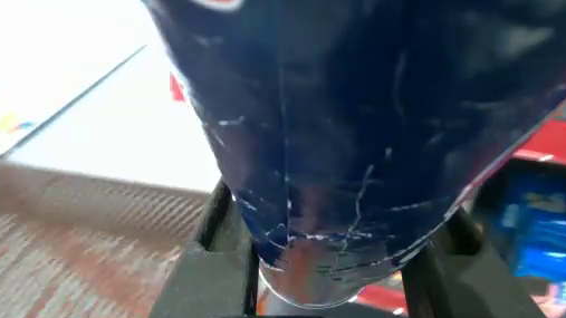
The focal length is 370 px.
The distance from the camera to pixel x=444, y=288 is 7.4 centimetres.
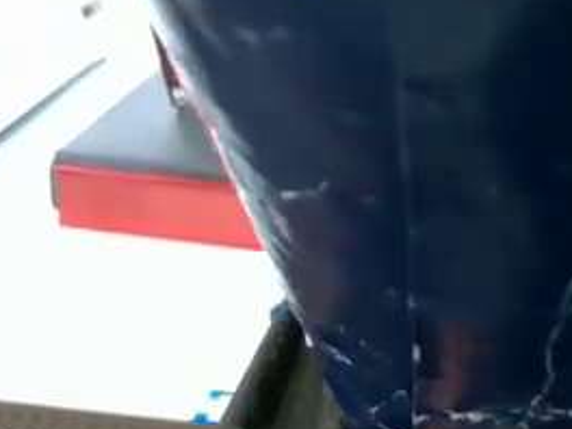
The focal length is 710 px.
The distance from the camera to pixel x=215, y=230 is 45.1 centimetres.
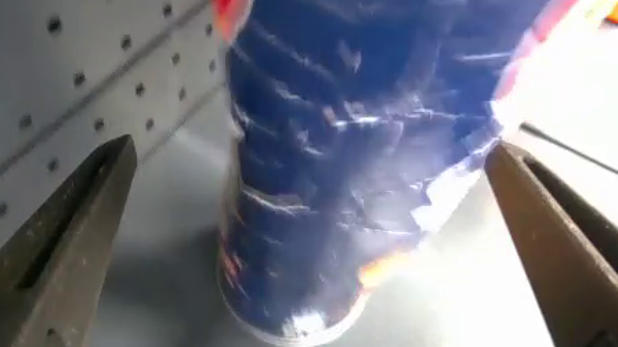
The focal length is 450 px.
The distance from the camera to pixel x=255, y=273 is 14.1 centimetres.
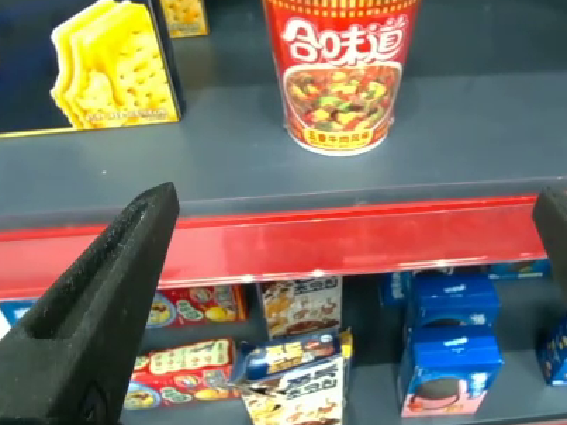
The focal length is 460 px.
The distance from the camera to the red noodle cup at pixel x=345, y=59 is 23.5 centimetres.
